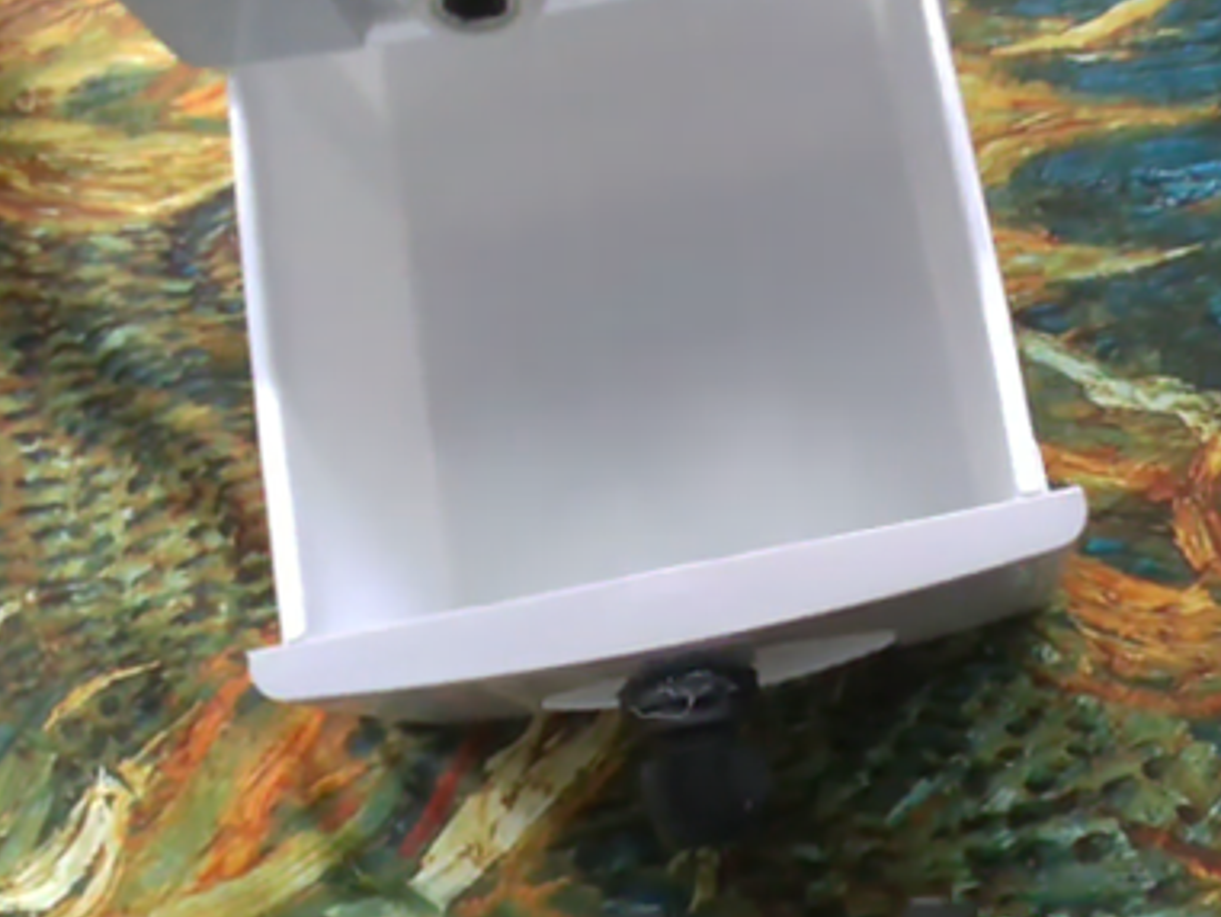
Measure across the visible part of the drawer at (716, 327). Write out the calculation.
Physical size ≈ 15.6 cm
Endpoints: (261, 433), (995, 263)
Size in the image = sqrt((995 - 261)^2 + (433 - 263)^2) = 753 px
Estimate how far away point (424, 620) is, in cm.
29.0
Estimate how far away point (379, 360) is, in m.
0.363
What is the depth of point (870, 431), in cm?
37.7
